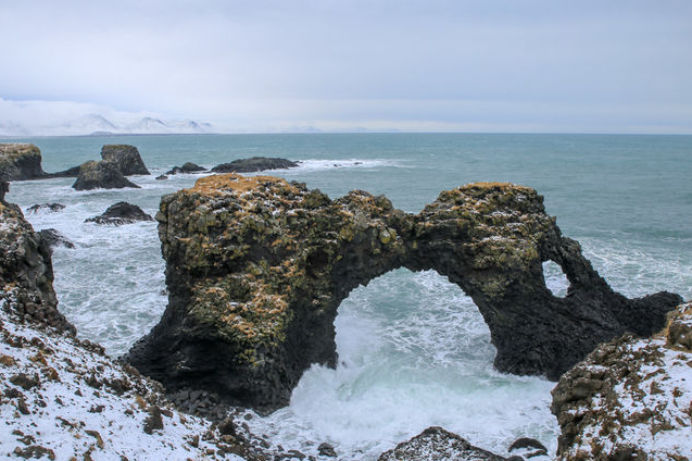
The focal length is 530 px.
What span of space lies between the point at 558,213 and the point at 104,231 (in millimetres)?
39838

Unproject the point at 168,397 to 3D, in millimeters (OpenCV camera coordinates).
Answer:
(-5283, 4989, 15820)

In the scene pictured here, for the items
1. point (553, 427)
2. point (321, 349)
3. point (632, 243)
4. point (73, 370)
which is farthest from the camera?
point (632, 243)

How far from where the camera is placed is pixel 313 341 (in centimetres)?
1935

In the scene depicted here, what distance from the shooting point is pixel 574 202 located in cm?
5707

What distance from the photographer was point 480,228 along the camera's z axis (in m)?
20.6

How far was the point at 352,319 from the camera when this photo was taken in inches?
973

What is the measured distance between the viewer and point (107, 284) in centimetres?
2800

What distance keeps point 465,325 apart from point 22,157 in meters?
71.4

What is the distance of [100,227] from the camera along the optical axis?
41.3 metres

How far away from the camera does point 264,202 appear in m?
19.3

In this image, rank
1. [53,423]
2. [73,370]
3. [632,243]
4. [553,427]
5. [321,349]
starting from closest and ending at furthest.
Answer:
[53,423]
[73,370]
[553,427]
[321,349]
[632,243]

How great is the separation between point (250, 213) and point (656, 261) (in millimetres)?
26902

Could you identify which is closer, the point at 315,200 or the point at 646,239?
the point at 315,200

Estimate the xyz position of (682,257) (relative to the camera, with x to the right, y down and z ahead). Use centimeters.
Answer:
(2178, 173, 3367)

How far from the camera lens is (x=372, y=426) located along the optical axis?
16.3m

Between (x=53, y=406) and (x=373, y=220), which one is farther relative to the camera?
(x=373, y=220)

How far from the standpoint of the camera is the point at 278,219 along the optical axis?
19157 mm

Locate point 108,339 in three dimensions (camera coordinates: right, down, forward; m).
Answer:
(-9.46, 4.36, 21.20)

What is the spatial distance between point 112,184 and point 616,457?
65.3m

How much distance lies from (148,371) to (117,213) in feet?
98.6

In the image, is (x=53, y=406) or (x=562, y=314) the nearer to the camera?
(x=53, y=406)

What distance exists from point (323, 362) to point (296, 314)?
2.33m
